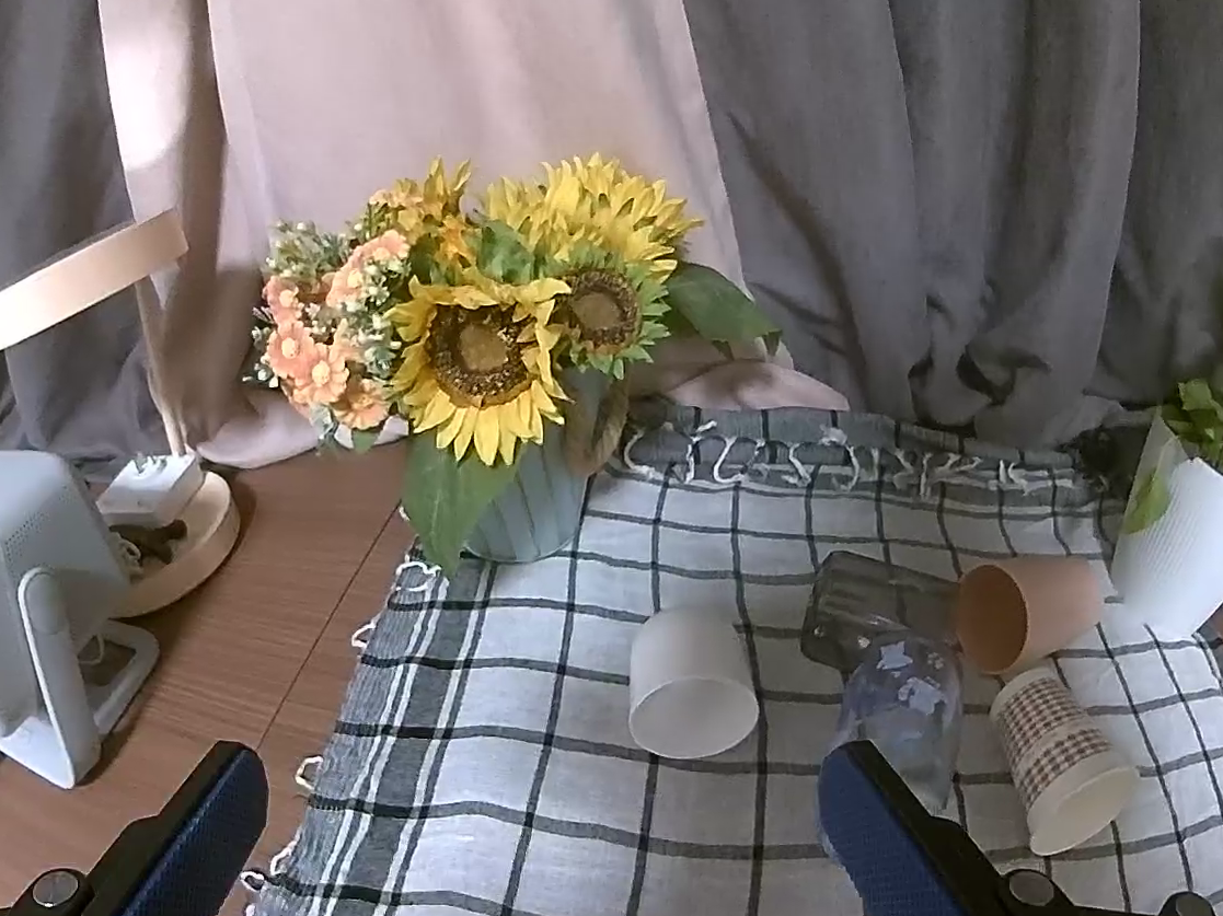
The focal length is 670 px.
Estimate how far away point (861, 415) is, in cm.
53.5
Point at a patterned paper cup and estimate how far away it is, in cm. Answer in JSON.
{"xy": [1075, 781], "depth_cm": 24.4}
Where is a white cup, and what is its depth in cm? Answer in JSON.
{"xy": [692, 698], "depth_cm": 32.7}
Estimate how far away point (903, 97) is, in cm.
32.5
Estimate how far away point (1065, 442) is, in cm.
48.9
